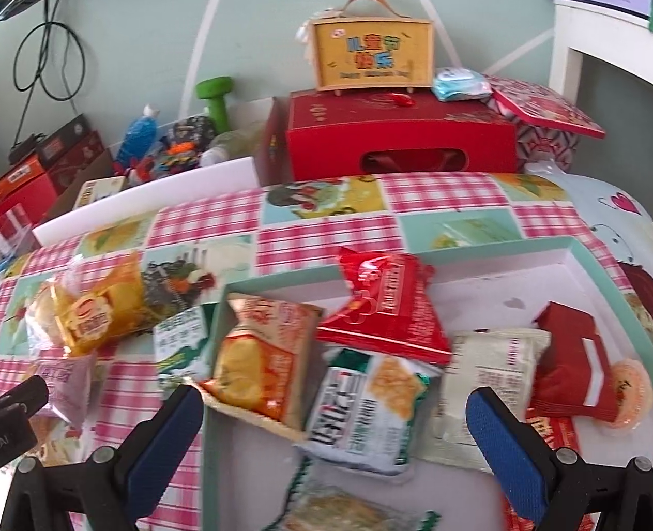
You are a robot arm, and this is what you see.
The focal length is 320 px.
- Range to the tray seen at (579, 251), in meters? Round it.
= 0.21
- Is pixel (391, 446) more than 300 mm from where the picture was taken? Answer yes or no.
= no
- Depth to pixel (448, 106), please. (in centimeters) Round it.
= 43
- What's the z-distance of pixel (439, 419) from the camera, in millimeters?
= 147
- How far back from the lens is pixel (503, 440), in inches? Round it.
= 3
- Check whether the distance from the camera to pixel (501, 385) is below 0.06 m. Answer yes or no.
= no
